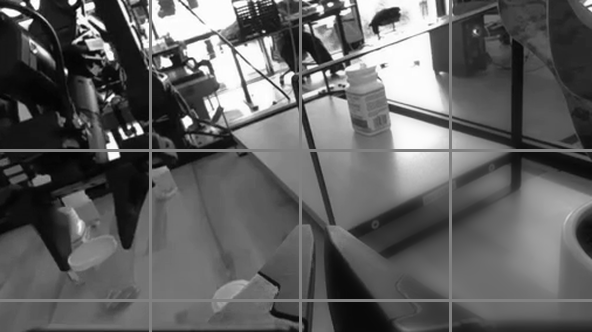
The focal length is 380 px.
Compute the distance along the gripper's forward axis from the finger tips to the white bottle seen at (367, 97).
about 35 centimetres
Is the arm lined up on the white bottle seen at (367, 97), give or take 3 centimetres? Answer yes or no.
no
